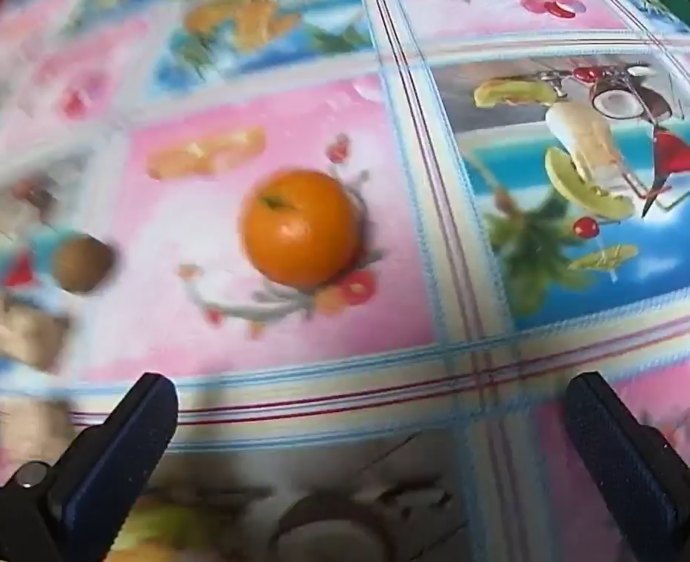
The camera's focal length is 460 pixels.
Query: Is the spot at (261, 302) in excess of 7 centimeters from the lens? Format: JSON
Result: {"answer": true}
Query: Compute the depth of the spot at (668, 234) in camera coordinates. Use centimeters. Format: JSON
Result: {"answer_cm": 12.9}
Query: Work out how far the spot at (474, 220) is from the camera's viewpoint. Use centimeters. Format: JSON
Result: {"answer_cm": 14.7}
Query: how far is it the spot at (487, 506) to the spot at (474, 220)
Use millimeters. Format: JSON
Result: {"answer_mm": 90}
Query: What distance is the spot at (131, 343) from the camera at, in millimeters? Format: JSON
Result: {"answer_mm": 149}
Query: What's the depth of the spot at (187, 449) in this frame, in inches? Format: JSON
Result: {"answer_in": 5.0}
